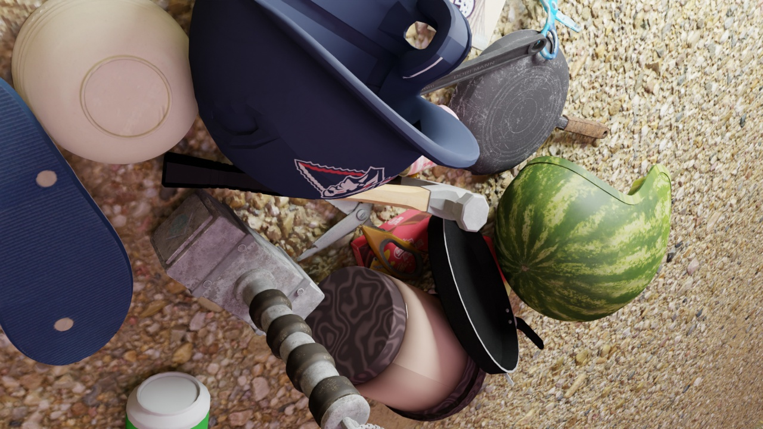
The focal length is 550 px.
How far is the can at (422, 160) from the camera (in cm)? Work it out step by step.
Edges: (448, 107), (409, 176)
Actual size ≈ 9.3 cm
Apparent size = √((448 − 409)² + (176 − 107)²) = 79 px
Depth = focal length × actual size / apparent size = 550 × 9.3 / 79 = 64.7 cm
